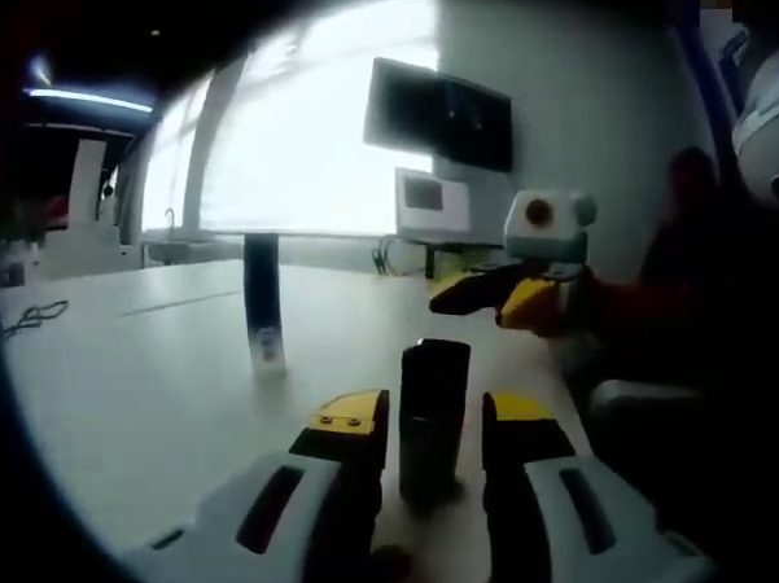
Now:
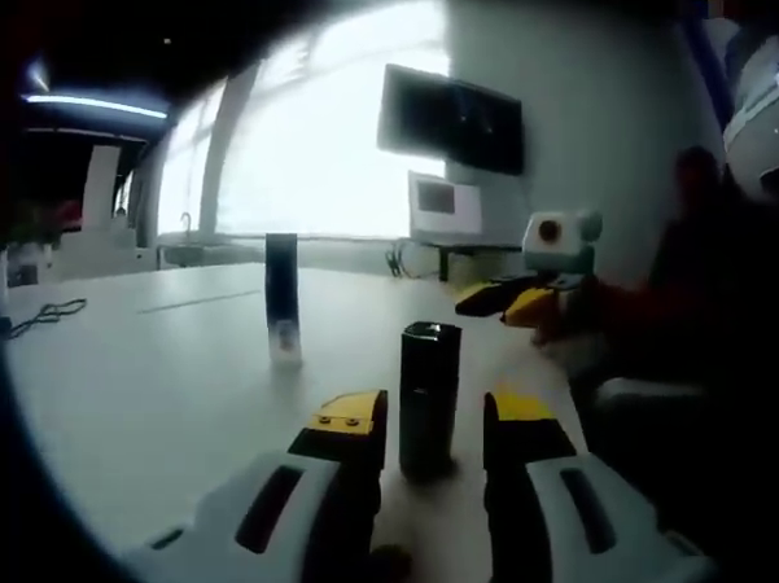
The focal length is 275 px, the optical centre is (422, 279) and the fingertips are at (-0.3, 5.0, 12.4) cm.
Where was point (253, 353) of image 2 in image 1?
[237, 353]
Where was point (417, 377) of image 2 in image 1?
[418, 402]
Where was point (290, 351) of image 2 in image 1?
[273, 361]
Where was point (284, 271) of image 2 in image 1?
[264, 274]
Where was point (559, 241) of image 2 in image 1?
[550, 225]
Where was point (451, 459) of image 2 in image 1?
[456, 480]
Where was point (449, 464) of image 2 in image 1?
[454, 487]
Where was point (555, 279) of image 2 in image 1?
[548, 269]
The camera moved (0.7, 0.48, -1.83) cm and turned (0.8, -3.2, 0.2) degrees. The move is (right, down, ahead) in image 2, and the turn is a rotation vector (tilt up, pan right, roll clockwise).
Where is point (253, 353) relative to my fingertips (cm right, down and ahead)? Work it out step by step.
Same point in image 1: (237, 353)
Lens distortion: too large to triangulate
Depth: about 26.6 cm
Right of the camera: about -19.6 cm
Down from the camera: about 8.5 cm
Offset = (right, down, depth) - fingertips = (-19.6, 8.5, 26.6) - (-0.3, 5.0, 12.4) = (-19.3, 3.5, 14.2) cm
Would the fingertips close on that exact spot? no
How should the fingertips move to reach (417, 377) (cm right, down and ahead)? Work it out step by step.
Same point in image 1: (418, 402)
Lens distortion: too large to triangulate
Depth: about 11.0 cm
Right of the camera: about -0.2 cm
Down from the camera: about 4.1 cm
Offset = (right, down, depth) - fingertips = (-0.2, 4.1, 11.0) - (-0.3, 5.0, 12.4) = (0.1, -0.9, -1.4) cm
Would the fingertips close on that exact spot? yes
